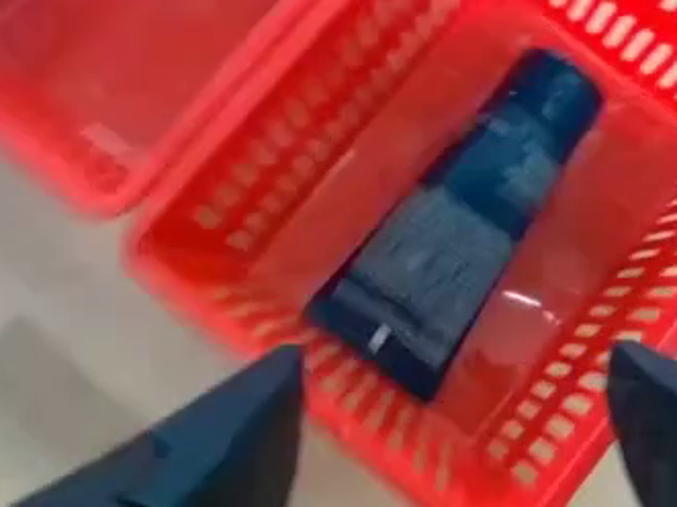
What distance separates the dark tube at pixel (461, 227) from the camera? Reply in plain English.
It's roughly 7.3 inches from the lens.
Calculate the distance from the dark tube at pixel (461, 227) to pixel (234, 303). Reply in plain English.
2.6 inches
camera-to-pixel (403, 205) minus camera-to-pixel (655, 303)? Reply in plain English.
1.8 inches behind.
How much distance separates the camera from pixel (371, 379)? Reply in plain English.
7.4 inches.
What is the depth value of pixel (234, 303)? Reply in plain English.
Approximately 6.5 inches.
Please tell me the depth of pixel (199, 156) as seen from the camera. Reply in plain English.
Roughly 6.1 inches from the viewpoint.
